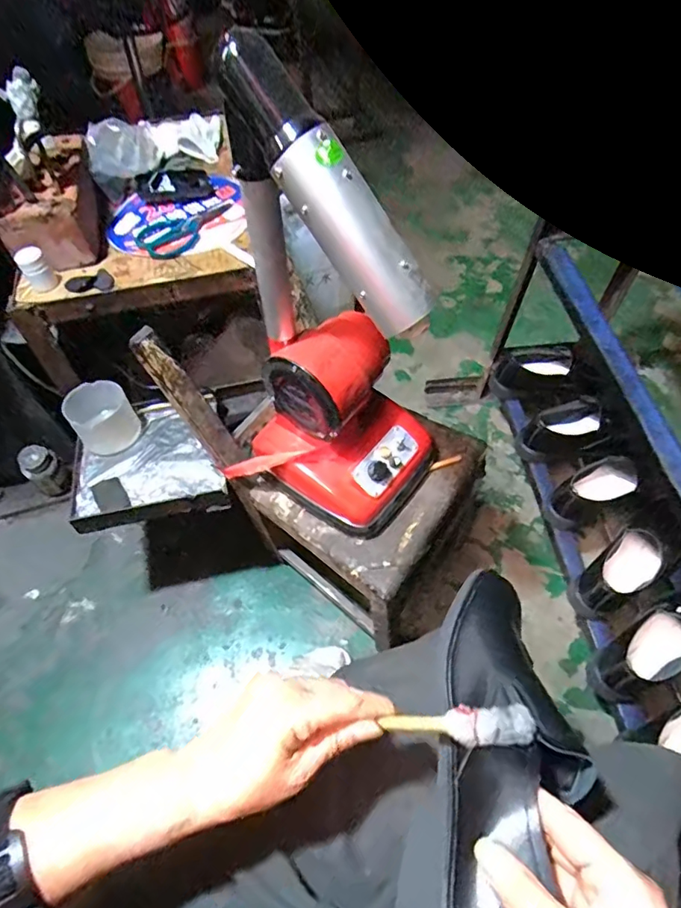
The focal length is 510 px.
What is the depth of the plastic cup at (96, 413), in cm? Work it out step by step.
Edge pixels: (81, 384), (123, 451)
Physical span ~ 12.4 cm
Span in pixels = sqrt((123 - 81)**2 + (451 - 384)**2) = 79 px
Depth = focal length * physical span / span in pixels = 510 * 12.4 / 79 = 80.1 cm
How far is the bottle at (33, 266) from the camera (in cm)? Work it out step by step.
Edge pixels: (21, 248), (50, 291)
Physical span ~ 7.0 cm
Span in pixels = sqrt((50 - 21)**2 + (291 - 248)**2) = 52 px
Depth = focal length * physical span / span in pixels = 510 * 7.0 / 52 = 68.7 cm
